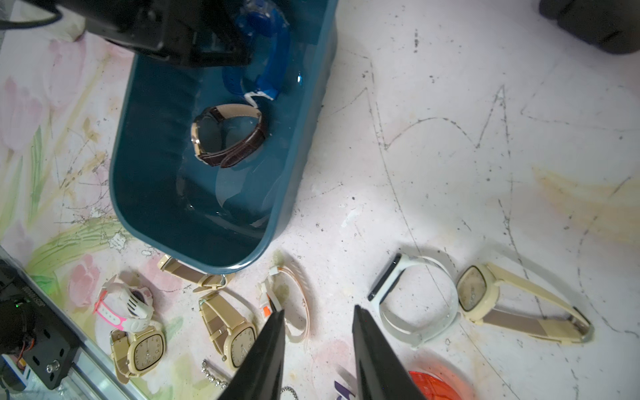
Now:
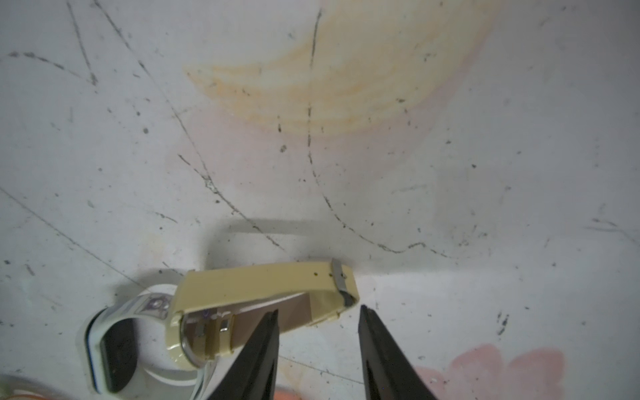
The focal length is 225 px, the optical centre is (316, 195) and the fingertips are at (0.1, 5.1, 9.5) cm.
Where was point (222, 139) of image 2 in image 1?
[530, 205]
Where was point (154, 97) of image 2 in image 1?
[505, 168]
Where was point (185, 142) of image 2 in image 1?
[507, 195]
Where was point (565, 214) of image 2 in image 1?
out of view
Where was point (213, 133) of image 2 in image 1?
[527, 199]
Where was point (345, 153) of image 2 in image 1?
[607, 250]
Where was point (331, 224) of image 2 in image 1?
[573, 286]
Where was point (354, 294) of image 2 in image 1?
[590, 335]
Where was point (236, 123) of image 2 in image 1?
[544, 202]
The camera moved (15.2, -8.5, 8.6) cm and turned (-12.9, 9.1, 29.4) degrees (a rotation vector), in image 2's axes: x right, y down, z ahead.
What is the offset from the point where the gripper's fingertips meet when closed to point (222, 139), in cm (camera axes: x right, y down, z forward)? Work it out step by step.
Match in image 1: (530, 205)
Lens distortion: small
Corrected for the turn = (530, 205) rotated by (12.9, -9.1, -29.4) degrees = (450, 65)
Parallax in x = 450 - 222 = 228 px
Pixels from centre = 450 - 316 = 134 px
Depth = (focal length * move right - pixels from centre * move ahead) / parallax = (225 * 15.2 - 134 * 8.6) / 228 = (3420 - 1152.4) / 228 = 2267.6 / 228 = 9.9 cm
Right of the camera: about -4.2 cm
Down from the camera: about -2.3 cm
Offset = (right, down, depth) - fingertips = (-4.2, -2.3, 9.9) - (0.1, 5.1, 9.5) = (-4.3, -7.4, 0.4) cm
Is that point where the fingertips would close? no
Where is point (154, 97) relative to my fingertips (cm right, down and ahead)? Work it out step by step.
Match in image 1: (505, 168)
Lens distortion: small
Corrected for the turn = (505, 168) rotated by (12.9, -9.1, -29.4) degrees = (418, 40)
Parallax in x = 418 - 154 = 264 px
Pixels from centre = 418 - 316 = 102 px
Depth = (focal length * move right - pixels from centre * move ahead) / parallax = (225 * 15.2 - 102 * 8.6) / 264 = (3420 - 877.2) / 264 = 2542.8 / 264 = 9.6 cm
Right of the camera: about -6.9 cm
Down from the camera: about -3.9 cm
Offset = (right, down, depth) - fingertips = (-6.9, -3.9, 9.6) - (0.1, 5.1, 9.5) = (-7.0, -9.0, 0.1) cm
Is that point where the fingertips would close? no
